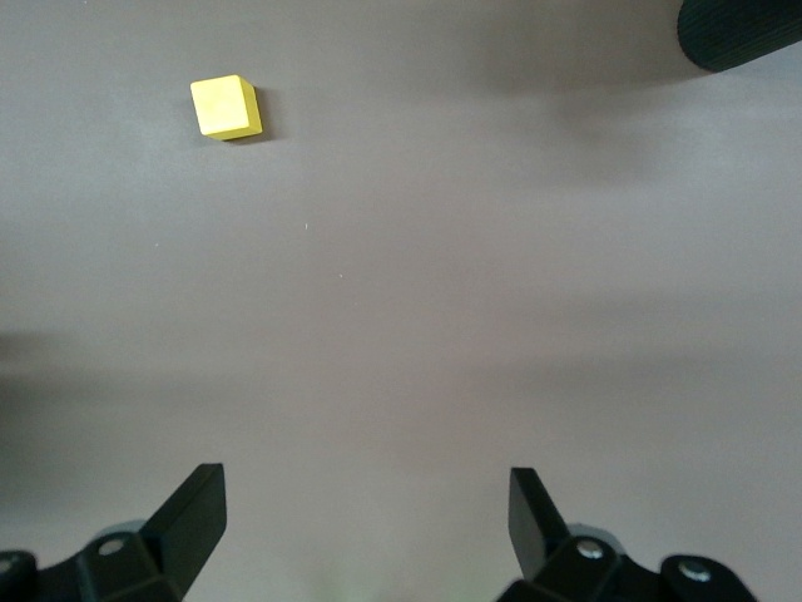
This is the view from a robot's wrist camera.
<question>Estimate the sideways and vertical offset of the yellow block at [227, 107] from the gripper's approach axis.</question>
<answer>Left: 15.8 cm, up: 21.3 cm</answer>
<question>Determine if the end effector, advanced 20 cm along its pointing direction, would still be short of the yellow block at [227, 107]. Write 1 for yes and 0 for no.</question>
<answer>1</answer>
